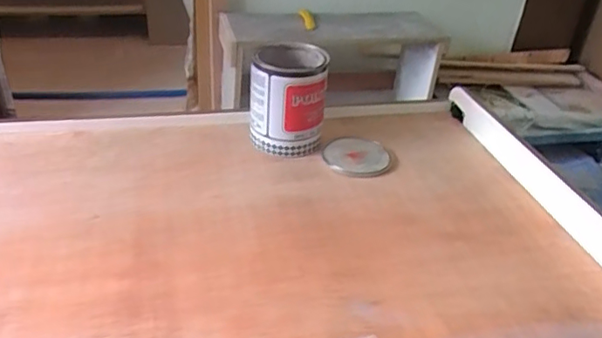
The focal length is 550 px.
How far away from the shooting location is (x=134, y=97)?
2.114 m

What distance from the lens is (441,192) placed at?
1.126m

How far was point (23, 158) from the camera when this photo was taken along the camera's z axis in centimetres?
108.8

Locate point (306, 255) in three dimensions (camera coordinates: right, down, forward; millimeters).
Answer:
(10, 147, 926)

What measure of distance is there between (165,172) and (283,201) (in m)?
0.259

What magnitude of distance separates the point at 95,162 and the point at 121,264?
31.6 cm

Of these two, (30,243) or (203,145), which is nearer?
(30,243)

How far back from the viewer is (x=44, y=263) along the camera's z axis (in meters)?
0.885

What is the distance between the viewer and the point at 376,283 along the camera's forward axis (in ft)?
2.914

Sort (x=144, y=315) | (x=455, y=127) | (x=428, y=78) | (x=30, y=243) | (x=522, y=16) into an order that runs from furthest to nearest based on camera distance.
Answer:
1. (x=522, y=16)
2. (x=428, y=78)
3. (x=455, y=127)
4. (x=30, y=243)
5. (x=144, y=315)

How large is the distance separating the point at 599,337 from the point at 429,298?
0.251 metres

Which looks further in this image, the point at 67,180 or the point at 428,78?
the point at 428,78

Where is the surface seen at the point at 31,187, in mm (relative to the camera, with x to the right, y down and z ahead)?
(-511, 36, 1037)

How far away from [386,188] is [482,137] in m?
0.385

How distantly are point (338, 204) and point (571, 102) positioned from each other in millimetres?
1428

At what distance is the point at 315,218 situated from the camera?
1.006m

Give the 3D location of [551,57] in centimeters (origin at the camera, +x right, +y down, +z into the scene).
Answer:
(95.8, -42.5, 208.7)

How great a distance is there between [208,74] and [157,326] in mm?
1216

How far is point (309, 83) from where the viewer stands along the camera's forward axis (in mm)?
1103

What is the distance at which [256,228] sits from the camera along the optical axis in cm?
98.1

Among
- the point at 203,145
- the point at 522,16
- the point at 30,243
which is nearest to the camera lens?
the point at 30,243

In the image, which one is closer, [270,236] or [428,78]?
[270,236]

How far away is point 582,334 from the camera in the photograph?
2.686 feet
